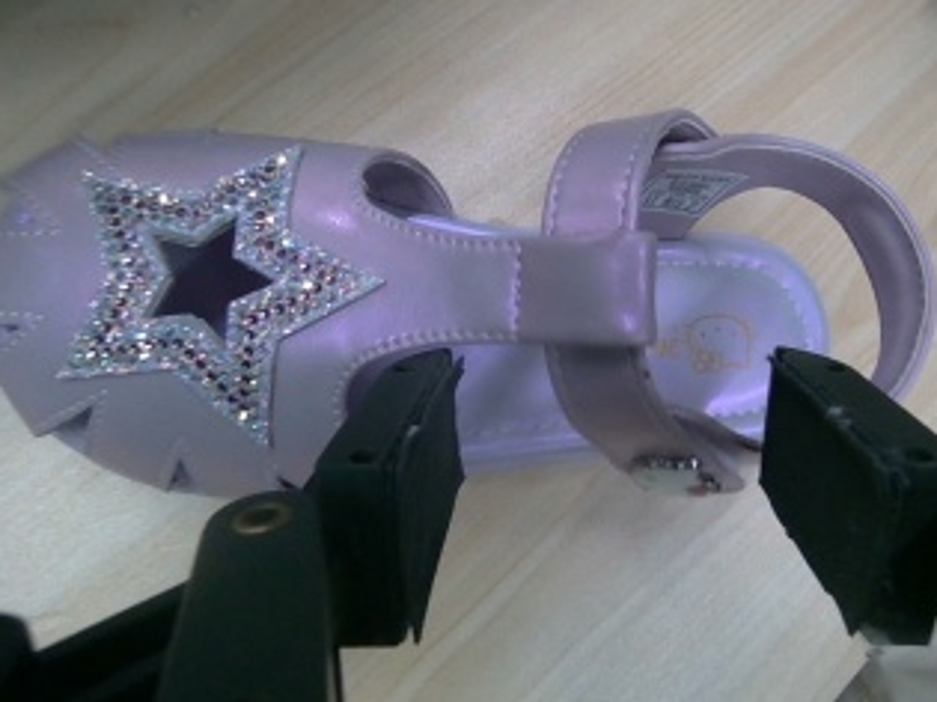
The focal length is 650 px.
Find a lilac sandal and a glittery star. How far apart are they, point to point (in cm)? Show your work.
Lilac sandal: at (209, 272), depth ≈ 10.5 cm
Glittery star: at (159, 331), depth ≈ 10.2 cm
Gap in the image plane ≈ 1.2 cm
Depth gap = 10.5 - 10.2 = 0.3 cm
Distance = √(gap in the image plane² + depth gap²) = √(1.2² + 0.3²) = 1.2 cm
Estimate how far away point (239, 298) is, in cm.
10.8
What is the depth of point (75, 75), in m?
0.14
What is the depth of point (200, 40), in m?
0.15
